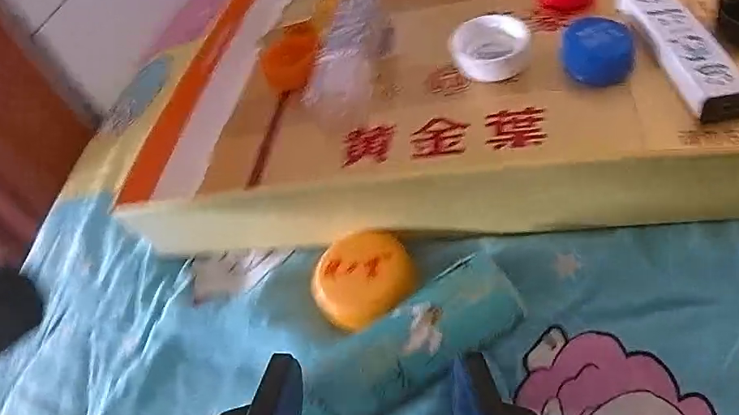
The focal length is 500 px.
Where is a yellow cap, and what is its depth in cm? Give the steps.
Location: (366, 273)
Opposite edges: (318, 305), (404, 248)
Span in pixels = √((404 − 318)² + (305 − 248)²) = 103 px
True span ≈ 3.1 cm
Distance from the camera = focal length × true span ÷ span in pixels = 500 × 3.1 ÷ 103 = 15.0 cm
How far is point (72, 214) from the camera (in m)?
0.238
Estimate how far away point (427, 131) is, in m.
0.182
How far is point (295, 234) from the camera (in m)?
0.162
